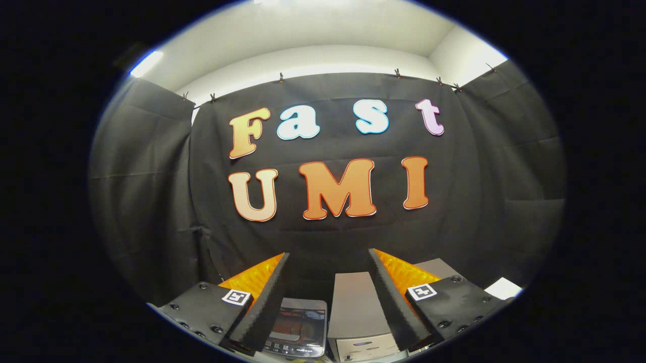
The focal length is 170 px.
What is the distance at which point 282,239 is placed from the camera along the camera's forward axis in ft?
2.843

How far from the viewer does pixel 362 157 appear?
831 mm

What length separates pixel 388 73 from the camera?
85.7 cm

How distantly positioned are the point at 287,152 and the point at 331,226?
51.5cm

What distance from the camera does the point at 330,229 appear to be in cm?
84.5

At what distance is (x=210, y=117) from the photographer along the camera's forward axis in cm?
92.3

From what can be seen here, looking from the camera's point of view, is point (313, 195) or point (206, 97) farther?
point (206, 97)

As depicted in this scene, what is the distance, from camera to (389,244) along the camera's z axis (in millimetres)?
822

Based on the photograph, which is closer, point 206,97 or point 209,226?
point 209,226

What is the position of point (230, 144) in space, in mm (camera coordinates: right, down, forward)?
(-630, -325, 903)

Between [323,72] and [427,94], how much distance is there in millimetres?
783

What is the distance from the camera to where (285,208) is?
2.818 ft

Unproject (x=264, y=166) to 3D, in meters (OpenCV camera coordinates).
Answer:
(-0.358, -0.142, 0.870)

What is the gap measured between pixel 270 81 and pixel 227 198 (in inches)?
39.13

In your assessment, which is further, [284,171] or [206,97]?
[206,97]

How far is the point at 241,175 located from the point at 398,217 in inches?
36.71

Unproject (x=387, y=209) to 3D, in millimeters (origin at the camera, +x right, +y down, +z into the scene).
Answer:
(313, 129, 823)

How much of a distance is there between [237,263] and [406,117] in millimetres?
1526

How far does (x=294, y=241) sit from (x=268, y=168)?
483mm

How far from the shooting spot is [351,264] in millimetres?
836

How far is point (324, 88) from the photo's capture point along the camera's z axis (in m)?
0.877
